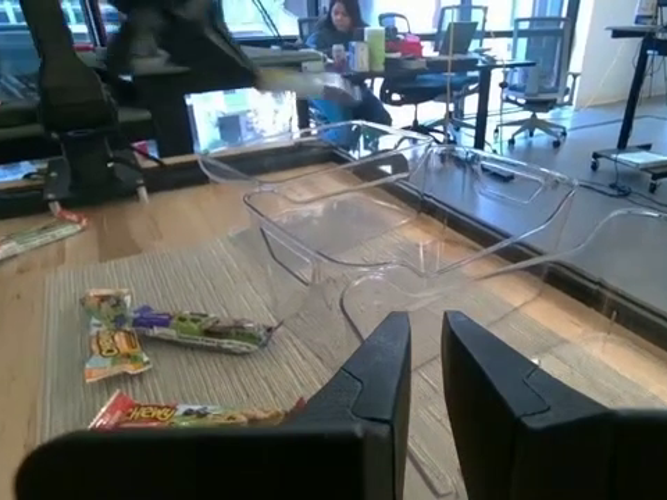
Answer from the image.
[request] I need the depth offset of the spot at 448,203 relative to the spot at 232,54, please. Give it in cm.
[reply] 13.8 cm
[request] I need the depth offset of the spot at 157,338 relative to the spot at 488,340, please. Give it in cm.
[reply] 30.3 cm
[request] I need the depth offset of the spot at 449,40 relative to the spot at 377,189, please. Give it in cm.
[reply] 208.7 cm
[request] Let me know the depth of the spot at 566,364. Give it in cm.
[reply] 32.2 cm
